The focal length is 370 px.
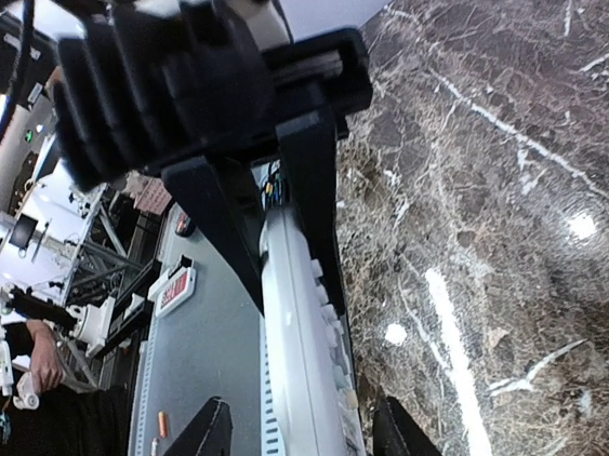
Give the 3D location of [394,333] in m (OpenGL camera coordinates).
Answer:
(0.074, -0.086, -0.290)

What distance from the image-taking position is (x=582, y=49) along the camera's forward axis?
245mm

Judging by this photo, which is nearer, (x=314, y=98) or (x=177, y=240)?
(x=314, y=98)

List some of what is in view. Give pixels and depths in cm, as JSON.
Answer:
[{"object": "remote control", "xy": [296, 334], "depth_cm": 10.4}]

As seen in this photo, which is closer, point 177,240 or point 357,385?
point 357,385

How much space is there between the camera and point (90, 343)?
34.44 inches

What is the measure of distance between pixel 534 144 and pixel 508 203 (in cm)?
5.8

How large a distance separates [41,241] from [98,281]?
2.200 ft

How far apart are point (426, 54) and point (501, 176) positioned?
0.757 feet

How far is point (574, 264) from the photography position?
19.9 centimetres

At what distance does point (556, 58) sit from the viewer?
0.870 ft

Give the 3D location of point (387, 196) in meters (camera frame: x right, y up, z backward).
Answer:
(0.084, 0.032, -0.367)

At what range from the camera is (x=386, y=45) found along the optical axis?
50.3cm

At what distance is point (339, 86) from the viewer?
5.04 inches

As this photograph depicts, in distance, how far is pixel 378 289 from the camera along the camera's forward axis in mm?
324

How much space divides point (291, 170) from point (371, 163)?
304 millimetres

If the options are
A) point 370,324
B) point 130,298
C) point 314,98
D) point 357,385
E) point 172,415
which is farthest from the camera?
point 130,298

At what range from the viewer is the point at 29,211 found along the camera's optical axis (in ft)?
9.358
